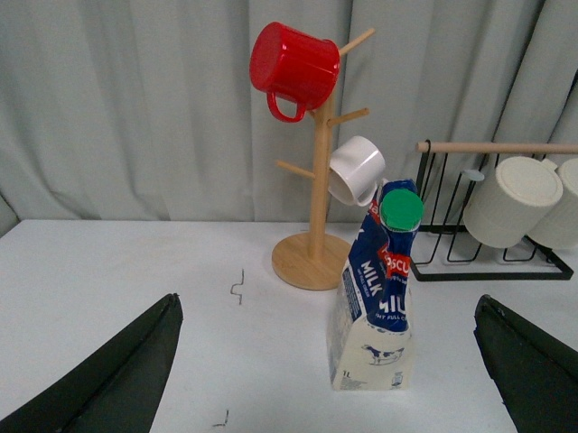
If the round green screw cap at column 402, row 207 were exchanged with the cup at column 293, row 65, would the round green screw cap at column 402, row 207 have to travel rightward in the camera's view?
no

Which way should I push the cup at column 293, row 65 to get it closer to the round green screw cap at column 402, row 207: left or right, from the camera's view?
right

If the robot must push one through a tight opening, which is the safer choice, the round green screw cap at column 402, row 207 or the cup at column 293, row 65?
the round green screw cap

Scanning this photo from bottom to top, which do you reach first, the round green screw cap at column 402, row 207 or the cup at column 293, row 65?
the round green screw cap

